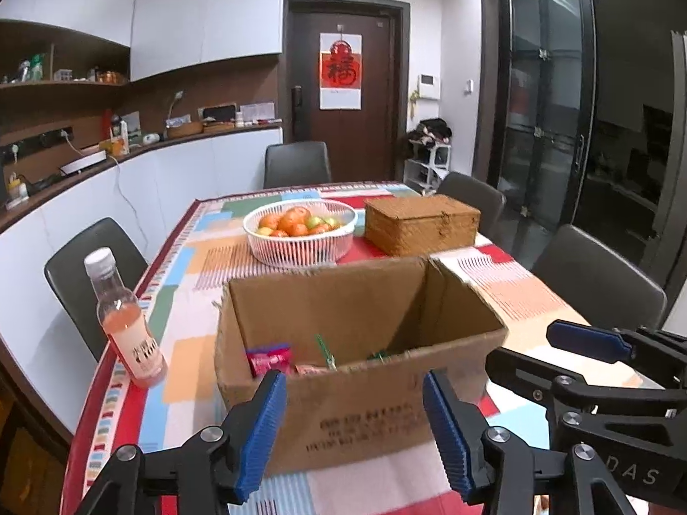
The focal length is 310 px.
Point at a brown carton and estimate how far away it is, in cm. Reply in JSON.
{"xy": [412, 308], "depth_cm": 37.6}
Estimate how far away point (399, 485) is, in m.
0.264
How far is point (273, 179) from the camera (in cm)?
158.8
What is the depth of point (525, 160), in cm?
150.6
